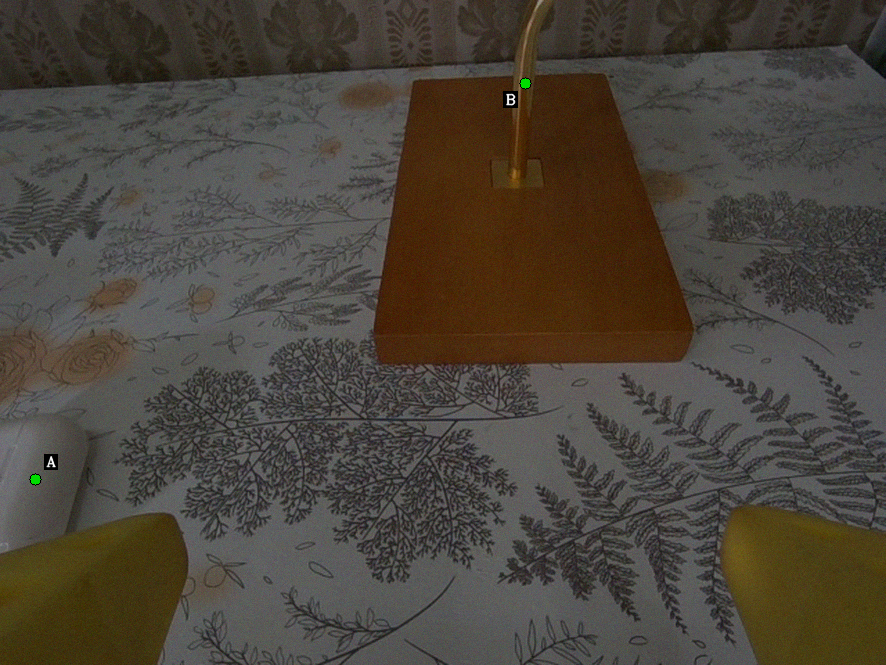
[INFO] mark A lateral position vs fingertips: 13 cm to the left.
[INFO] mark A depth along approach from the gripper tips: 7 cm.
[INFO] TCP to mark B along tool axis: 19 cm.
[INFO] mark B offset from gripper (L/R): 3 cm to the right.
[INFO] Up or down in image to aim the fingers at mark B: Up.
